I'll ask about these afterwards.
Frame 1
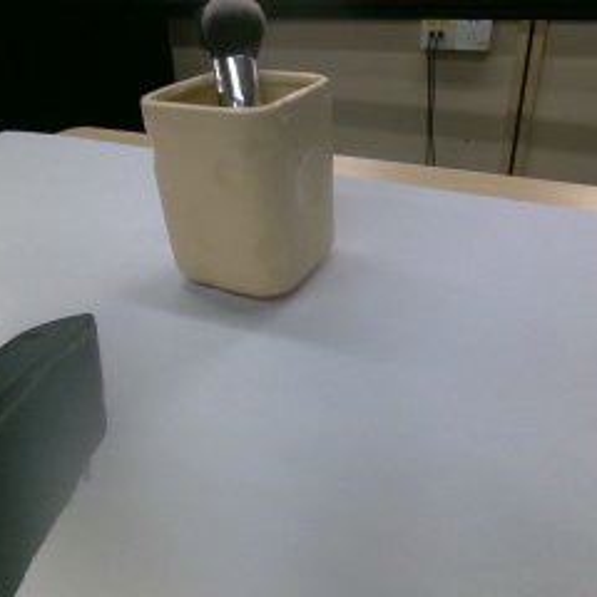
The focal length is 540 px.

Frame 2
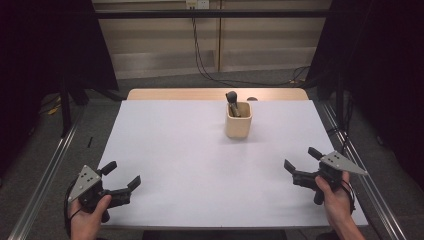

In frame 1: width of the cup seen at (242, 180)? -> 3.7 in
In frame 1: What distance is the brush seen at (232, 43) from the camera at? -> 11.9 in
